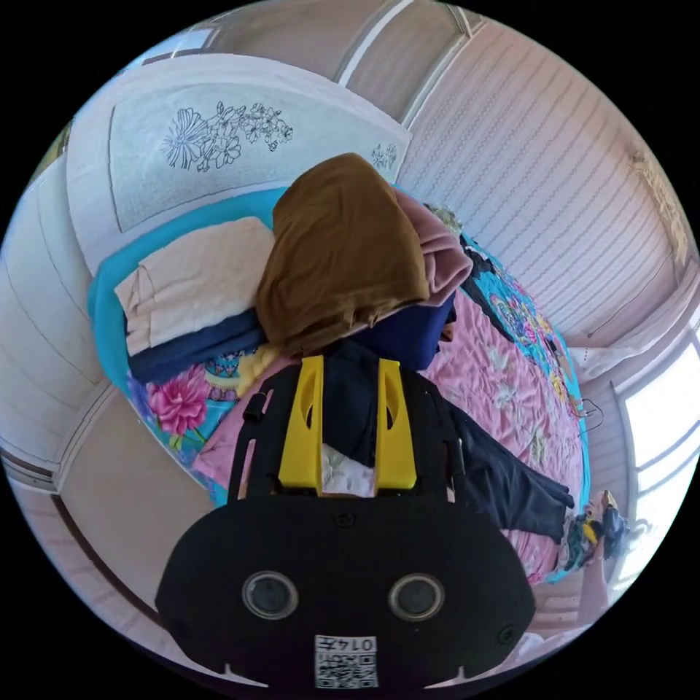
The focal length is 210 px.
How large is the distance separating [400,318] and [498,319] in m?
0.782

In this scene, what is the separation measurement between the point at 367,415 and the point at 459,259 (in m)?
0.257

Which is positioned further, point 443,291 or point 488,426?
point 488,426

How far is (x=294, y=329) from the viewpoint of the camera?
281mm

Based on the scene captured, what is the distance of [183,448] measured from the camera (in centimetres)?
24.8

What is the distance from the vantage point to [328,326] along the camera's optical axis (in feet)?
0.885

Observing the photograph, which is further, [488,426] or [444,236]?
[488,426]

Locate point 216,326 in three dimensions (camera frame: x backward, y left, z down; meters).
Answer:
(-0.287, 0.220, -0.049)

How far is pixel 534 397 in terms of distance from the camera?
25.50 inches

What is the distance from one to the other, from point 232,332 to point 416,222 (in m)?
0.316

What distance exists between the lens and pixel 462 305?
69.5cm

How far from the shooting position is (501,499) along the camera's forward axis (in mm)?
354

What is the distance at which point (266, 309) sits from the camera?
295 mm

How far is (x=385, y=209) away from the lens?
0.213 meters

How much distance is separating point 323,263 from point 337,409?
0.688ft

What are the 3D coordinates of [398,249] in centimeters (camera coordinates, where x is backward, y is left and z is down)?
(-19.9, -4.8, -11.5)

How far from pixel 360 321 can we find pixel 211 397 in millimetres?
254

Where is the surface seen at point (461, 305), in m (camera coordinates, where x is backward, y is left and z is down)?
(-0.690, -0.399, -0.189)

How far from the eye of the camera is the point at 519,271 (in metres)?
1.486

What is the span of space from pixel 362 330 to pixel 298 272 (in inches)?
5.06

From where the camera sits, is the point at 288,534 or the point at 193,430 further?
the point at 193,430

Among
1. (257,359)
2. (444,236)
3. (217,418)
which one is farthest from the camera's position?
(257,359)

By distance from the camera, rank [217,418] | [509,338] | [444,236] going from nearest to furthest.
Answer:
[444,236]
[217,418]
[509,338]
